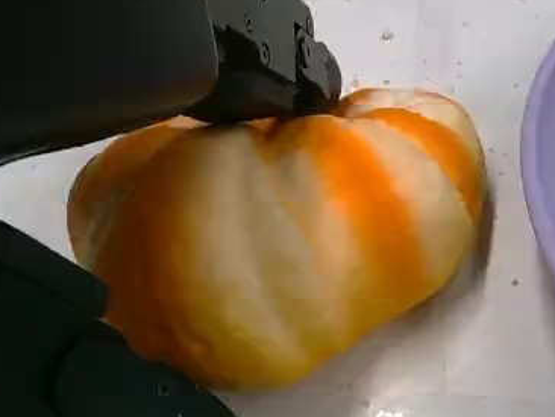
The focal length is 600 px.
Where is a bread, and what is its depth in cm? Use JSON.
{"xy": [290, 243], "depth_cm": 12.2}
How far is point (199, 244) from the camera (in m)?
0.12
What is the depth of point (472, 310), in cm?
14.1
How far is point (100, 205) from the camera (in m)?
0.14
